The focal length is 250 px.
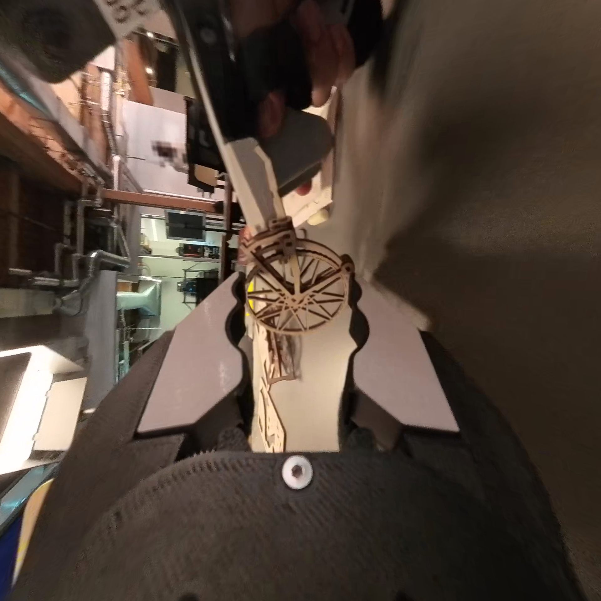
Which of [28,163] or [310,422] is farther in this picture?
[28,163]

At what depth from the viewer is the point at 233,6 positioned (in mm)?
106

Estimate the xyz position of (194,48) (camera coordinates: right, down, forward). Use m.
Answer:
(-0.042, -0.100, 0.100)

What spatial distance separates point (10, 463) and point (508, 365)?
0.76 m

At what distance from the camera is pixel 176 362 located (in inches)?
3.09

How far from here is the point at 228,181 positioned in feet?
7.34

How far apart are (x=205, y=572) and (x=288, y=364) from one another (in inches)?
10.64

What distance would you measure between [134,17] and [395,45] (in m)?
0.14

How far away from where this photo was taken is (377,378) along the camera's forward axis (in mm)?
74

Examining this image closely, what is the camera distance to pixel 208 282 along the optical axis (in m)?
3.27

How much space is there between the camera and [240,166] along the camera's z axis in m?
0.12

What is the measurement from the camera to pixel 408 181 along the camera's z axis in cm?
12.3

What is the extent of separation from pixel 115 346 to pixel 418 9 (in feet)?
18.39

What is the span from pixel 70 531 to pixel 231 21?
17.2 cm

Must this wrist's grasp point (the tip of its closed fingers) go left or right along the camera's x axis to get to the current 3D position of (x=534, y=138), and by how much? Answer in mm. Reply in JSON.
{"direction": "right", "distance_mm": 70}

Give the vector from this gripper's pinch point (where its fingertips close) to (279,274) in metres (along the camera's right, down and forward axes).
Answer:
(-0.012, 0.001, -0.011)

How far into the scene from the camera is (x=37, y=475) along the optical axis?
2.94 m

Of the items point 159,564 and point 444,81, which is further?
point 444,81

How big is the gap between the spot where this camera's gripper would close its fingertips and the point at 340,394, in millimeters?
94

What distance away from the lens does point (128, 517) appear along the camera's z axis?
4.4cm

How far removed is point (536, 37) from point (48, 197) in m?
5.72

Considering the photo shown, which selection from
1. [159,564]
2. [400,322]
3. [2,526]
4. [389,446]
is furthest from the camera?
[2,526]

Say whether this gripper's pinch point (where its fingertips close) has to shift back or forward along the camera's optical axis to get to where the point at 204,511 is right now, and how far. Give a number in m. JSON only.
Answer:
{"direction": "back", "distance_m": 0.107}

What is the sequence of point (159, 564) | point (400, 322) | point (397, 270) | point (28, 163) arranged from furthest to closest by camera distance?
point (28, 163)
point (397, 270)
point (400, 322)
point (159, 564)

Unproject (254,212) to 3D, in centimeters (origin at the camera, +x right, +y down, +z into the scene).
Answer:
(-2.4, -4.6, 13.2)

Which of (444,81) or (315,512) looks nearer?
(315,512)

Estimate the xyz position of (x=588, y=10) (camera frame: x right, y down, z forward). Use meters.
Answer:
(0.074, -0.075, 0.065)
